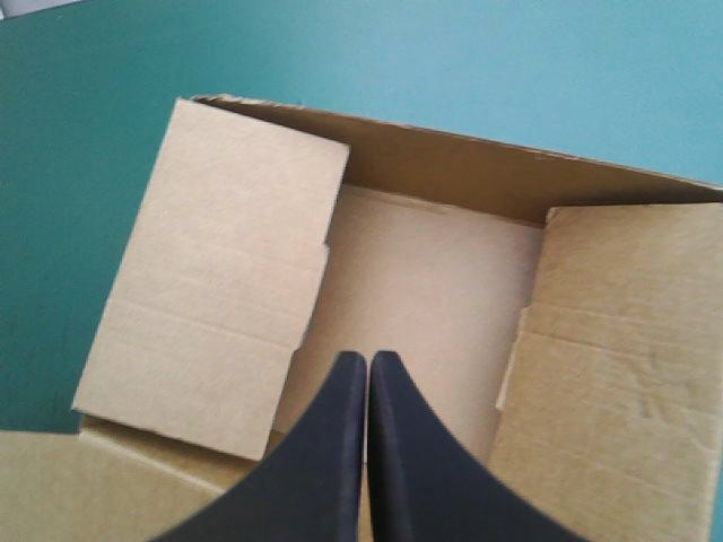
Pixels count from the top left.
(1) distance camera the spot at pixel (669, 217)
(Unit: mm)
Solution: ~277 millimetres.
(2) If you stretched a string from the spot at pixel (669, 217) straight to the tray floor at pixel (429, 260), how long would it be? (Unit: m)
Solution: ~0.147 metres.
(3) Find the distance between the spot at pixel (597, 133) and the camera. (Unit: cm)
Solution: ~37.6 centimetres.
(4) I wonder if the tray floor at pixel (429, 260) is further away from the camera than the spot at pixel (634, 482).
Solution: Yes.
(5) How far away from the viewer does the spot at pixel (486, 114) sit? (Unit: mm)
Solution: ~397 millimetres.
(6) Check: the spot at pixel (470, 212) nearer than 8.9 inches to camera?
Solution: No.
